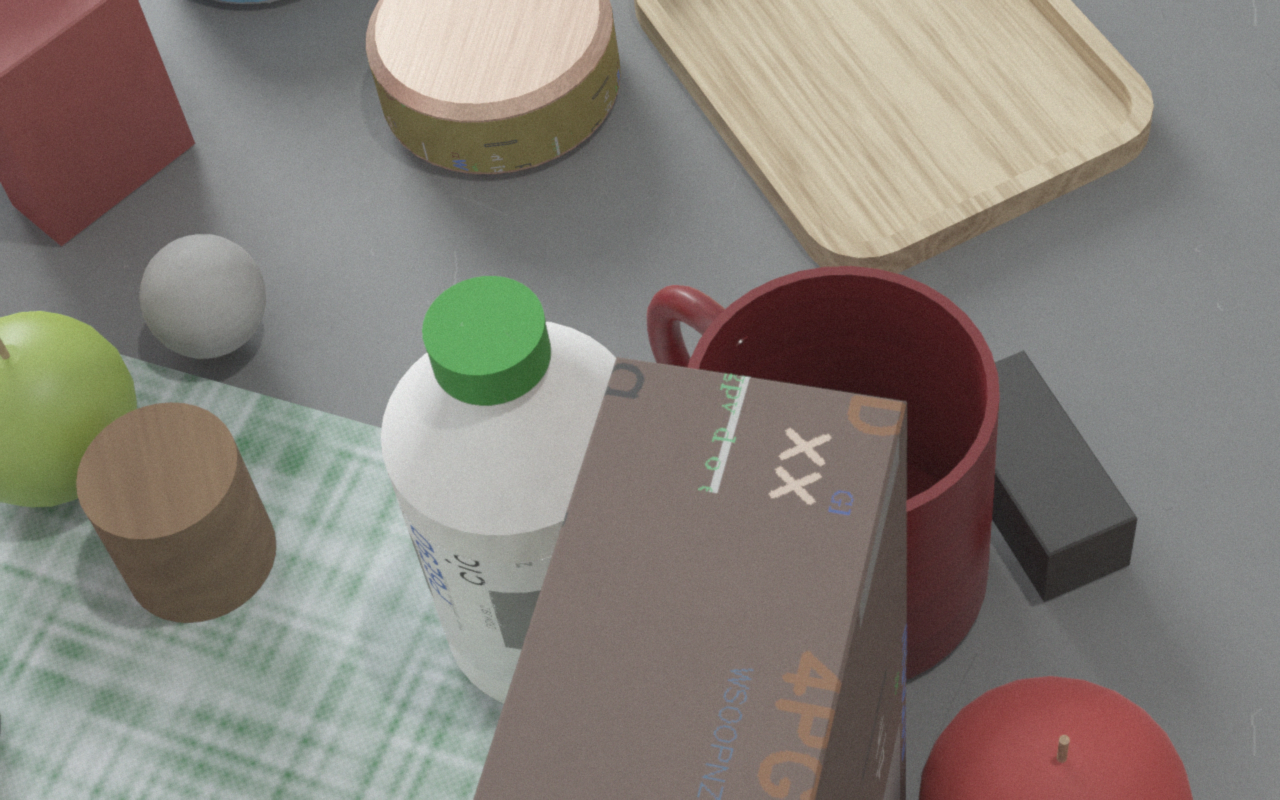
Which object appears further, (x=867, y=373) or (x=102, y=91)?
(x=102, y=91)

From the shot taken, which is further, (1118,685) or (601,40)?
(601,40)

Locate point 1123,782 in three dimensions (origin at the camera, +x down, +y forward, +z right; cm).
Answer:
(9.3, 53.1, 11.8)

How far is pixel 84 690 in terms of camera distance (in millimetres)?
642

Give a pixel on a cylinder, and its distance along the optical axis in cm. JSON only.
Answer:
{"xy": [177, 511], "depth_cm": 61.7}

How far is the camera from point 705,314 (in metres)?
0.599

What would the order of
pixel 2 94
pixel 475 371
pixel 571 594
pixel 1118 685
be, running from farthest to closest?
pixel 2 94, pixel 1118 685, pixel 475 371, pixel 571 594

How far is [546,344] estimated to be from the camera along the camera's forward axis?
1.738 feet

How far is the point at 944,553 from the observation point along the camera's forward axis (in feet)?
1.877

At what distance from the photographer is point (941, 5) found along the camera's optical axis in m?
0.767

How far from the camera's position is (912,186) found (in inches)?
28.38

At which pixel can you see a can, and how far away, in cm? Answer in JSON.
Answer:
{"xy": [493, 78], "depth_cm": 72.4}

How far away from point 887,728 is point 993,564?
0.145m

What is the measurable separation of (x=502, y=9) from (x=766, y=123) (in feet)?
0.321

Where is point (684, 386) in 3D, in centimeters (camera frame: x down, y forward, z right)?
(-0.3, 44.2, 0.9)

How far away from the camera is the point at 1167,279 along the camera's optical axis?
69.3 cm

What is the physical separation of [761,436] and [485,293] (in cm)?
12.2

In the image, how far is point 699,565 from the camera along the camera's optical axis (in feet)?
1.371

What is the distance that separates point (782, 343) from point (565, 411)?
92 millimetres
